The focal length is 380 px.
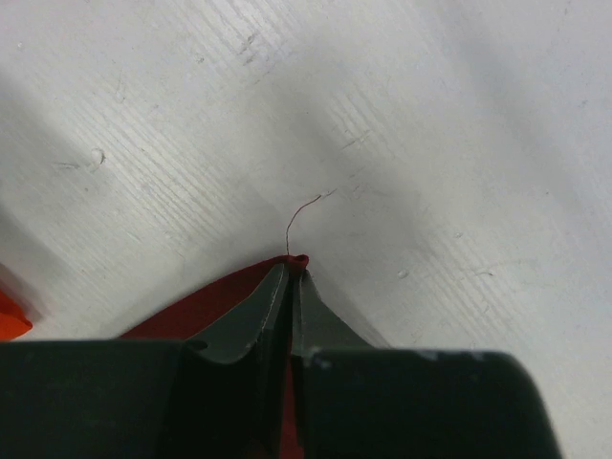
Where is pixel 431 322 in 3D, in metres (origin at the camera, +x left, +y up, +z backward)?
(-0.061, -0.042, -0.179)

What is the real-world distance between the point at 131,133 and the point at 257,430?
0.122 meters

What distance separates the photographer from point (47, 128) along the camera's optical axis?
0.465 ft

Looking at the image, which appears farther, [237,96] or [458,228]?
[458,228]

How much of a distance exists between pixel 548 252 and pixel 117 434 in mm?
187

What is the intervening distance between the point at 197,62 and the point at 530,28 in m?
0.121

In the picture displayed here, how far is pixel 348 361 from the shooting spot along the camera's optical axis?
3.2cm

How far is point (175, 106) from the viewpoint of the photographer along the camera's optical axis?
141 mm

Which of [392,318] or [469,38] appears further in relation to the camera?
[392,318]

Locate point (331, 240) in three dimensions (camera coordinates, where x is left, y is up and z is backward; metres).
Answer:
(-0.012, -0.003, -0.162)

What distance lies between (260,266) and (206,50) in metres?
0.088

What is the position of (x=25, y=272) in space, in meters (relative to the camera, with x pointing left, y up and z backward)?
(0.122, -0.017, -0.163)

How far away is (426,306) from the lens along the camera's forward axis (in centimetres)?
17.6

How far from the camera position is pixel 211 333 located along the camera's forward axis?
0.081 m

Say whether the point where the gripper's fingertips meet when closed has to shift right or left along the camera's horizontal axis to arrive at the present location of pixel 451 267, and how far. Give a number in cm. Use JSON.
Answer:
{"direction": "right", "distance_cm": 7.1}

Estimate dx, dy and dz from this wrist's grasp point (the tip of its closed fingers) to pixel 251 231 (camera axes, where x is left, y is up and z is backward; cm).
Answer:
(1.7, 1.8, -1.0)

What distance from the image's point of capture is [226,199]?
6.07 inches

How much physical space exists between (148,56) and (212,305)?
0.105 meters

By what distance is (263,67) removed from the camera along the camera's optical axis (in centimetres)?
13.7

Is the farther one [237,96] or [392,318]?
[392,318]

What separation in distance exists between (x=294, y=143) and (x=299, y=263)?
47 mm

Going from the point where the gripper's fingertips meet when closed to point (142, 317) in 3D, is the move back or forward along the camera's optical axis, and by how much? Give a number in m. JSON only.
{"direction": "forward", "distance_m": 0.024}

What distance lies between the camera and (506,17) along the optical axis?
0.134m

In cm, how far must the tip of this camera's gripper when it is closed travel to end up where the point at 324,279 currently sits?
2.5

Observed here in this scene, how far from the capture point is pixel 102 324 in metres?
0.174
